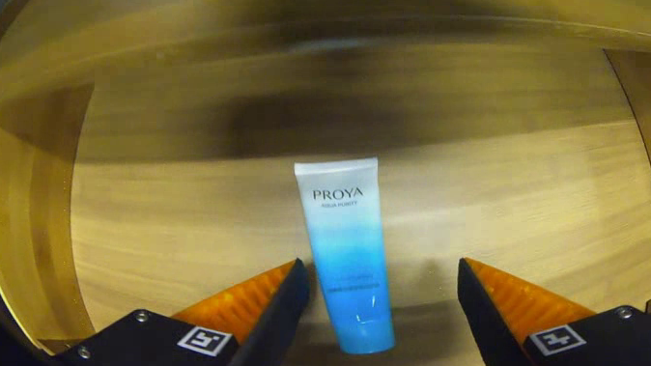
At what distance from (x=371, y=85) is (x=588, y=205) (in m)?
0.184

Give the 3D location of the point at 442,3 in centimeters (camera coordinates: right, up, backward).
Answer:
(3.5, 6.4, -7.8)

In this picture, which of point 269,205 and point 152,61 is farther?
point 269,205

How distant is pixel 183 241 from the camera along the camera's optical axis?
18.7 cm

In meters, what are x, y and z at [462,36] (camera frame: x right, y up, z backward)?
(0.042, 0.052, -0.082)

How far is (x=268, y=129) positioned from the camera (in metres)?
0.193

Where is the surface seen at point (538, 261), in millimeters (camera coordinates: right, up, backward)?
(132, -65, -166)

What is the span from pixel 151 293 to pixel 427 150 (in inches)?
8.59

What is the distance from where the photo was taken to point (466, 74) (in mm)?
189

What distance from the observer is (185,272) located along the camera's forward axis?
184mm

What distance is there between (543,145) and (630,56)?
0.140m

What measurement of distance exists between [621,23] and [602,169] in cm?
14.4

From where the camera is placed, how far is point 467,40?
83mm

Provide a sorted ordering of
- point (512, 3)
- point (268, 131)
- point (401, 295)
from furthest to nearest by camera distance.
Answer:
point (268, 131), point (401, 295), point (512, 3)

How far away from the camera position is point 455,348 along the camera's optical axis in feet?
0.534

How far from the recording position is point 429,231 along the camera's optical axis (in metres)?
0.177

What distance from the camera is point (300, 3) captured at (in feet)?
0.270

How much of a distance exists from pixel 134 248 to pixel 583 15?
0.950ft

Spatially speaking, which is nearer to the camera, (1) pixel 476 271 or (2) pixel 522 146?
(1) pixel 476 271

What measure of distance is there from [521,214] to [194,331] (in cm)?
18.9

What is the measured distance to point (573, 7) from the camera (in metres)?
0.075

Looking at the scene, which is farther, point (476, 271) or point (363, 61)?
point (363, 61)

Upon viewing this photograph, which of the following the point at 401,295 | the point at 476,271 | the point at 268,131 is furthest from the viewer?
the point at 268,131
